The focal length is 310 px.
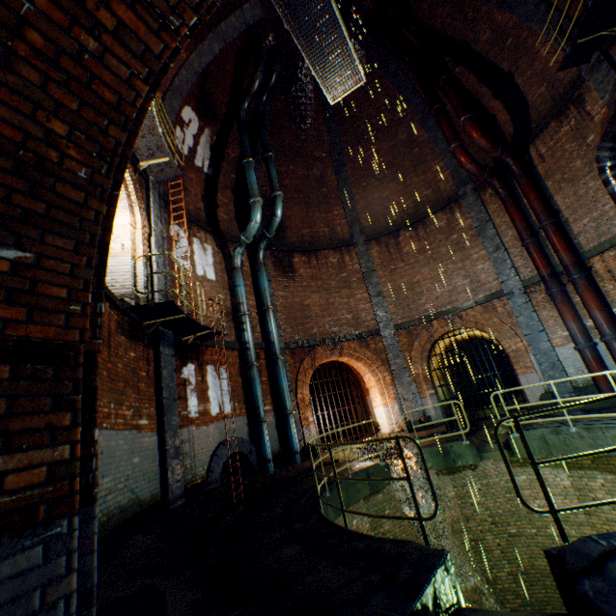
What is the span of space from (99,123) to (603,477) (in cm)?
1208

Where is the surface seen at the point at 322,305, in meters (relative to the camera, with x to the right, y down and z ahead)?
(0.72, -0.11, 15.09)

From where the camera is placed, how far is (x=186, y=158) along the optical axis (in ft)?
40.8

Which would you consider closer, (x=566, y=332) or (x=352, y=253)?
(x=566, y=332)

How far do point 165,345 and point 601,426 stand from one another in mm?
11282

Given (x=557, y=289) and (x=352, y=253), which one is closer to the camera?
(x=557, y=289)

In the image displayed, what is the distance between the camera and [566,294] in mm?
10853

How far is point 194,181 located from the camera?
1276 centimetres

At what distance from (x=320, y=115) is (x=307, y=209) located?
4649 millimetres

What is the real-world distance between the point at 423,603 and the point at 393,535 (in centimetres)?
740

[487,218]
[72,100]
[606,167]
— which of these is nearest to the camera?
[72,100]

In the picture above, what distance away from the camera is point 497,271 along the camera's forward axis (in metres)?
12.9

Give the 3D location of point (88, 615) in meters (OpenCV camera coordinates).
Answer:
(-1.31, 1.83, 1.83)

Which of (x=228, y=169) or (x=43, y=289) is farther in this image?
(x=228, y=169)

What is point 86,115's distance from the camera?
6.28 ft

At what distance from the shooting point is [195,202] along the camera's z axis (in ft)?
41.4

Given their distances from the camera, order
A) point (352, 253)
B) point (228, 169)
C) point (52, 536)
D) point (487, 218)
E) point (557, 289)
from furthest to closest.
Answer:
point (352, 253)
point (228, 169)
point (487, 218)
point (557, 289)
point (52, 536)

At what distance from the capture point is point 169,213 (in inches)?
427

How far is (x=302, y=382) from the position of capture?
13.0 m

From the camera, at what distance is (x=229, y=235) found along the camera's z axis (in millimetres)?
13678

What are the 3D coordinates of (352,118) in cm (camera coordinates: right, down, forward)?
(230, -978, 1594)

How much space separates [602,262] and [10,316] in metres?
14.2

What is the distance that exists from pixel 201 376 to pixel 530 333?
1219 centimetres
